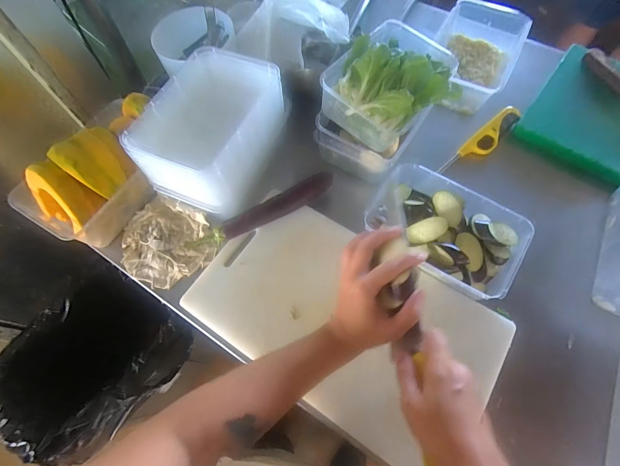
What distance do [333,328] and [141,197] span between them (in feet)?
1.392

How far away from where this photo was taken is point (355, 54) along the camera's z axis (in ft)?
1.694

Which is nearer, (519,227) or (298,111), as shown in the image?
(519,227)

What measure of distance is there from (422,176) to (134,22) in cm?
87.5

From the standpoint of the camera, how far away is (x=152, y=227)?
55.2cm

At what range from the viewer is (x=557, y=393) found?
0.445 meters

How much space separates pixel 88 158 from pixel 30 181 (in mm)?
100

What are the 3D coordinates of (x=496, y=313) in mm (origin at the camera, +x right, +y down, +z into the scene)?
(267, 115, 463)

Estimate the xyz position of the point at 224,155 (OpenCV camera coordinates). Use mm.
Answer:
(-114, -103, 430)

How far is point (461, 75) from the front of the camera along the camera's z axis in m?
0.716

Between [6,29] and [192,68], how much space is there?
247 millimetres

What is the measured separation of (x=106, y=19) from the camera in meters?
0.613

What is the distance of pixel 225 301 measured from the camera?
0.495 m

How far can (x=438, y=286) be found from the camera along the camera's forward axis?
1.599ft

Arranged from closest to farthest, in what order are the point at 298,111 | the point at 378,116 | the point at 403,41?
the point at 378,116 < the point at 403,41 < the point at 298,111

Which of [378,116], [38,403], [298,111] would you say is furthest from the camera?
[38,403]

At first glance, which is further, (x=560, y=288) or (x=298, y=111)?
(x=298, y=111)

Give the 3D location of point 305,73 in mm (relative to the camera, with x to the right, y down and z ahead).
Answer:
(-9, -299, 608)

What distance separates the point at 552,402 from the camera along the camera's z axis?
442 mm

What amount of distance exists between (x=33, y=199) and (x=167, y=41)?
1.181ft

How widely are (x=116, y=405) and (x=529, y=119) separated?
1.025m

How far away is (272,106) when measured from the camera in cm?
52.0

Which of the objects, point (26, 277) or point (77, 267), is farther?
point (77, 267)
